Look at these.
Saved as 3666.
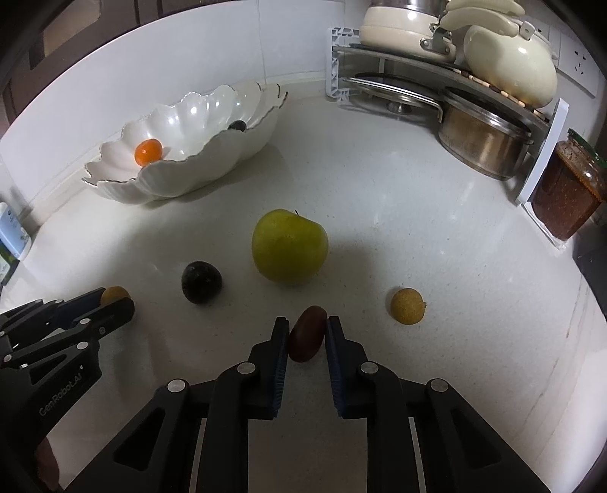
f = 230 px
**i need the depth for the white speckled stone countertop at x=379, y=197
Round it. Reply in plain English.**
Roughly 21 cm.

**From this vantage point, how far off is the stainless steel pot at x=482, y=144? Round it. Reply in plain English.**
22 cm.

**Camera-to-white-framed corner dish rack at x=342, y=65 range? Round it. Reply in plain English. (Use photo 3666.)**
Approximately 33 cm.

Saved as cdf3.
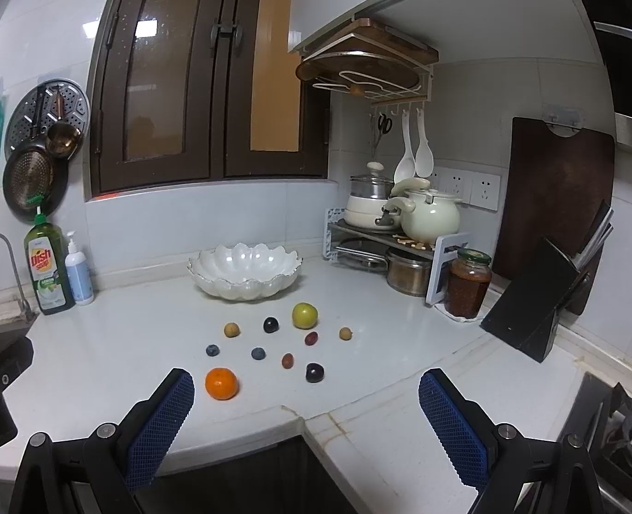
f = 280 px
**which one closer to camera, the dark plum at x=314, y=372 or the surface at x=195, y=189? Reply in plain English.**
The dark plum at x=314, y=372 is the nearer one.

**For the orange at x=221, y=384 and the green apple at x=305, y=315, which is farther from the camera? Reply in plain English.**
The green apple is the farther one.

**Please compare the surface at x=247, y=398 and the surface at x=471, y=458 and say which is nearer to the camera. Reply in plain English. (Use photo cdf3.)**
The surface at x=471, y=458, I think.

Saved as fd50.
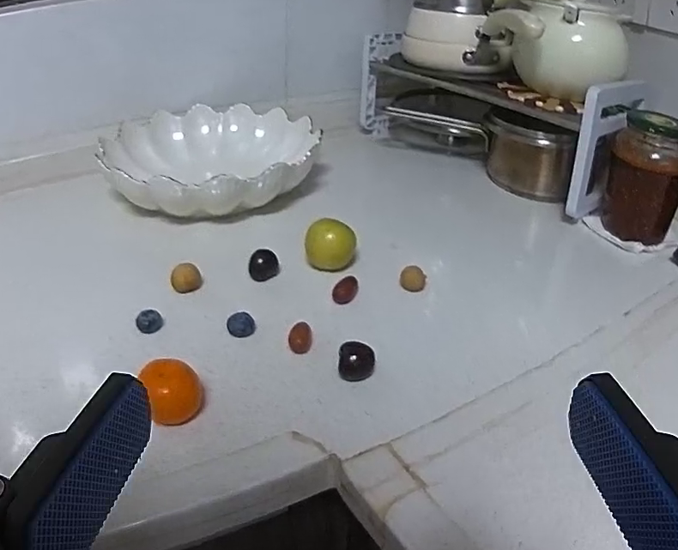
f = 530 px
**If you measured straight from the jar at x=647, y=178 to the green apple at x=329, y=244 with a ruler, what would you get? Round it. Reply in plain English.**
Somewhere around 36 cm.

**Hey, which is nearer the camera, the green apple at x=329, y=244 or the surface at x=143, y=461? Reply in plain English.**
the surface at x=143, y=461

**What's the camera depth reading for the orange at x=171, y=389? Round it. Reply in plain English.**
33 cm.

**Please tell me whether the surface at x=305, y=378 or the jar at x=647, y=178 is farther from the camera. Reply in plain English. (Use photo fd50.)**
The farther one is the jar at x=647, y=178.

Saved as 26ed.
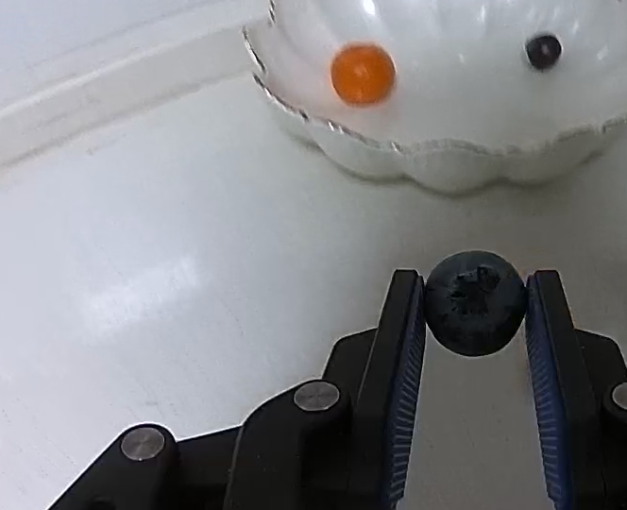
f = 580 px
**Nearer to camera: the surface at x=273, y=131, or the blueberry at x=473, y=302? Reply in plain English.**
It looks like the blueberry at x=473, y=302 is nearer.

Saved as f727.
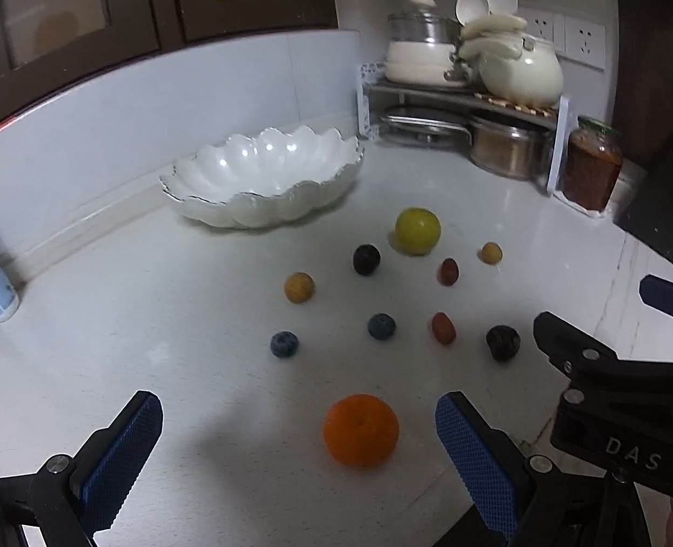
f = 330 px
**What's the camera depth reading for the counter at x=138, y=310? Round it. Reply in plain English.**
Roughly 31 cm.

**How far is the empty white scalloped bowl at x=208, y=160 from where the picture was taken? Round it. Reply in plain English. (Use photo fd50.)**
Maybe 72 cm.

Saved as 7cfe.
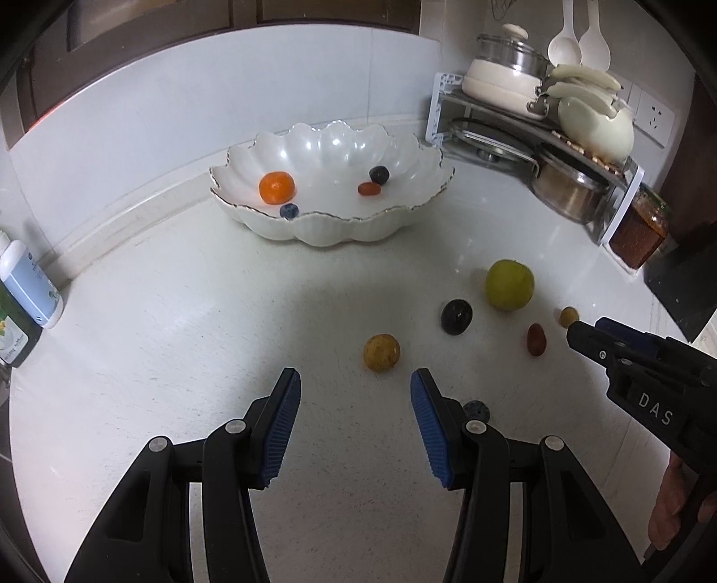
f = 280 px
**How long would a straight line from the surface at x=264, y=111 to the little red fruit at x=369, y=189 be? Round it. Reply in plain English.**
Best guess: 21 cm.

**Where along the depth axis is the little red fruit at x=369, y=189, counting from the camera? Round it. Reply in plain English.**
That's 33 cm.

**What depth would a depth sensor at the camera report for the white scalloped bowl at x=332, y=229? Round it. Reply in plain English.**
Approximately 22 cm.

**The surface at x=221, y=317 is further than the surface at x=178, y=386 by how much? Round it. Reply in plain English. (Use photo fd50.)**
The surface at x=221, y=317 is 11 cm farther back.

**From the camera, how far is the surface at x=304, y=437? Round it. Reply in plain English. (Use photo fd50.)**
I'd say 34 cm.

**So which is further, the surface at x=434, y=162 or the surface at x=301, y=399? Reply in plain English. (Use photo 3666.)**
That would be the surface at x=434, y=162.

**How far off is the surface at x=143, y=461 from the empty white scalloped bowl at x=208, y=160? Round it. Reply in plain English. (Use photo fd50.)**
Roughly 50 cm.

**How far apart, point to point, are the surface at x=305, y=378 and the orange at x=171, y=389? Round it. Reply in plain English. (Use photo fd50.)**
Estimated: 10 cm.

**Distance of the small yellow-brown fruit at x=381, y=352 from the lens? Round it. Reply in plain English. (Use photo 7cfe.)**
19 cm, roughly.

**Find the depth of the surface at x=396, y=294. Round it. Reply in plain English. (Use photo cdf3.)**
About 70 cm from the camera.

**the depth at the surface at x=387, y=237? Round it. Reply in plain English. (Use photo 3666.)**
18 cm from the camera.

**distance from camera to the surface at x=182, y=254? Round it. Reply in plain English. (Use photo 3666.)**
Approximately 18 cm.

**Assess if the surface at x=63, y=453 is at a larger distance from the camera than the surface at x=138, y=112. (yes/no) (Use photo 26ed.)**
No.

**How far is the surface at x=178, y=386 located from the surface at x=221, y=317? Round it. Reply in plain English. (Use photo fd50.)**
roughly 12 cm

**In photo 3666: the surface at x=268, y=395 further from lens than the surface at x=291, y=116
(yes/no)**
No.

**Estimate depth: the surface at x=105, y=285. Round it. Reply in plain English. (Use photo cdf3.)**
Close to 63 cm.

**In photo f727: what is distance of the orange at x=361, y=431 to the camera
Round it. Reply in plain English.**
Roughly 17 cm.

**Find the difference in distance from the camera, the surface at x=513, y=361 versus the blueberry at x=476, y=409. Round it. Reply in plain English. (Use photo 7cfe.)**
4 cm behind.

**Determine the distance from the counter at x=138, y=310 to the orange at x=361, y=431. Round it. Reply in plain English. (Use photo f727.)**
Just about 27 cm.

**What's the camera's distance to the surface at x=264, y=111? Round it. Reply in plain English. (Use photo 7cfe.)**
I'd estimate 32 cm.

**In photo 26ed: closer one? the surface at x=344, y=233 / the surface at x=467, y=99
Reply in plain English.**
The surface at x=344, y=233 is nearer.

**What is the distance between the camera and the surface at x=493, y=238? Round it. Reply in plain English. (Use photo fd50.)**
Its depth is about 57 cm.

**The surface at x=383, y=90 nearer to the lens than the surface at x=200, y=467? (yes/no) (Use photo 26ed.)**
No.

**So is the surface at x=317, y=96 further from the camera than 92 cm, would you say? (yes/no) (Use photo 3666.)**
No.

